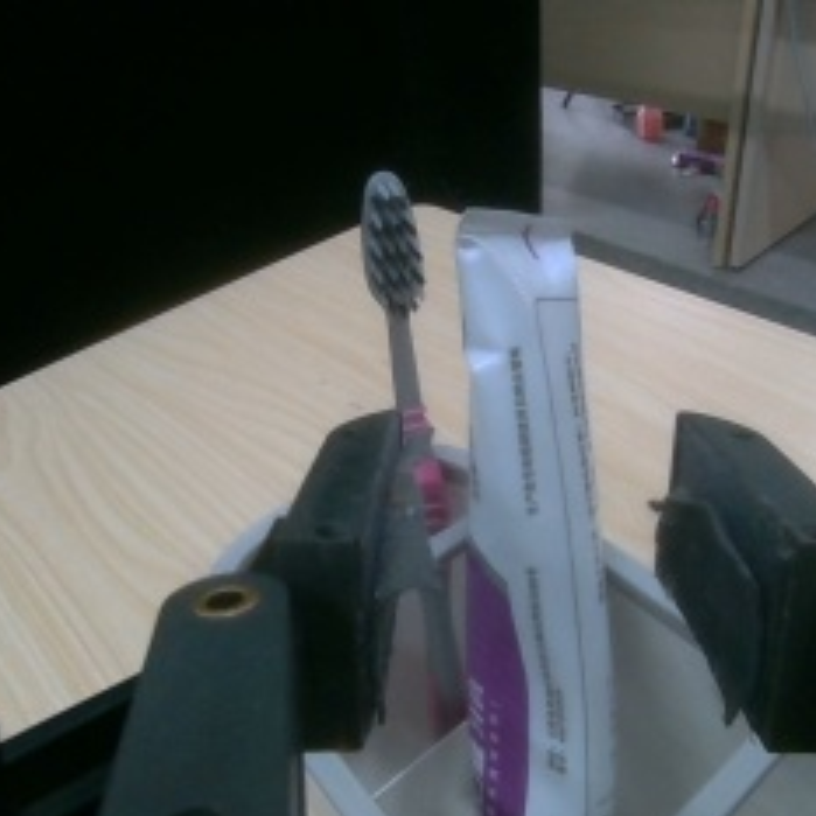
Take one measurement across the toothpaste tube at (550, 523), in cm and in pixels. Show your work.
Real size ≈ 2.6 cm
Endpoints: (469, 527), (595, 522)
Size in pixels = √((595 - 469)² + (527 - 522)²) = 126 px
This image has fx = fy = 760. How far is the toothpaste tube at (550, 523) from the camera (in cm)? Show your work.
Depth = focal length · real size / size in pixels = 760 · 2.6 / 126 = 15.7 cm
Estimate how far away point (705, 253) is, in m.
1.878
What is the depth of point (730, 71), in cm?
158.5
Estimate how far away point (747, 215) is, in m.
1.739
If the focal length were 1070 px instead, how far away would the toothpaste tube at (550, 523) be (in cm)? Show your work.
Depth = focal length · real size / size in pixels = 1070 · 2.6 / 126 = 22.1 cm
